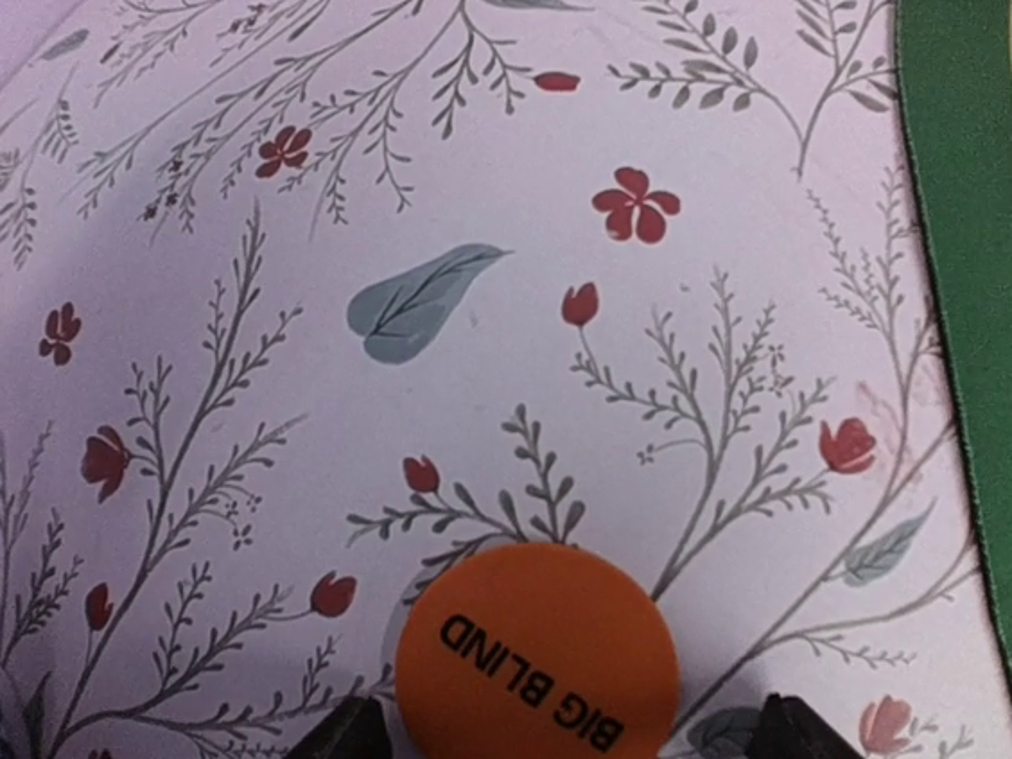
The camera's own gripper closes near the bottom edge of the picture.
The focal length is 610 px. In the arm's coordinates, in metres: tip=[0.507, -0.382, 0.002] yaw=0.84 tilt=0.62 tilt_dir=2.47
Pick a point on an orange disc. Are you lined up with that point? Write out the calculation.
Orange disc: at (535, 663)
Spot straight below the gripper: (571, 730)
Gap right in the picture ≈ -0.006 m
Gap up in the picture ≈ 0.012 m
Picture right, in the arm's axes = (cos(yaw), sin(yaw)) = (cos(0.84), sin(0.84)) = (0.667, 0.745)
Picture up, in the arm's axes = (-sin(yaw), cos(yaw)) = (-0.745, 0.667)
Move = gap right × picture right + gap up × picture up = -0.006 × (0.667, 0.745) + 0.012 × (-0.745, 0.667) = (-0.013, 0.004) m
Target = tip + move = (0.507, -0.382) + (-0.013, 0.004) = (0.494, -0.378) m
Distance to move = √((-0.013)² + 0.004²) = 0.014 m
Lined up (within 0.02 m)? 0.014 < 0.02, so yes
